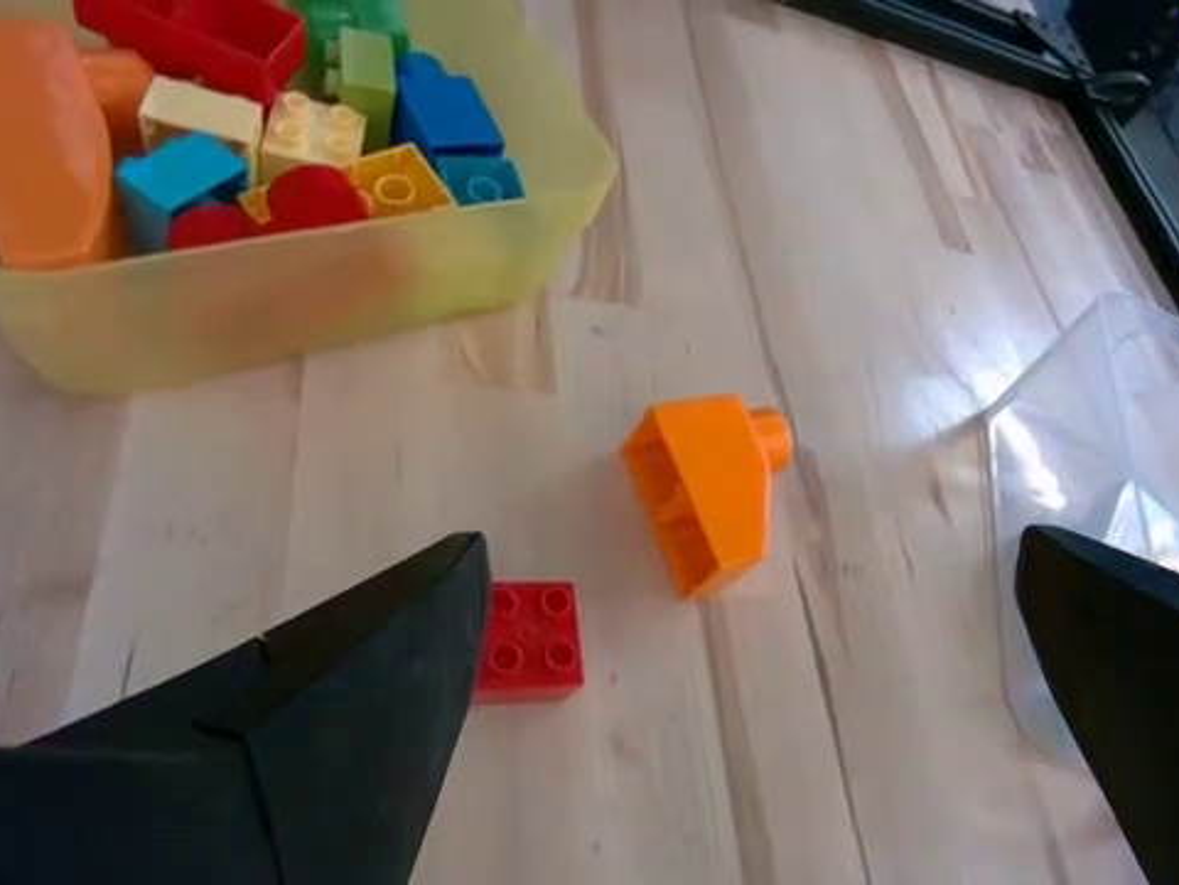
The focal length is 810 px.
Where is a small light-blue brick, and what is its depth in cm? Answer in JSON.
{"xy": [192, 173], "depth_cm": 24.6}
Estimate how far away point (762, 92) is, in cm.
47.1
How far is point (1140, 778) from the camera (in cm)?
8.4
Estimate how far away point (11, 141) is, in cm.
22.5
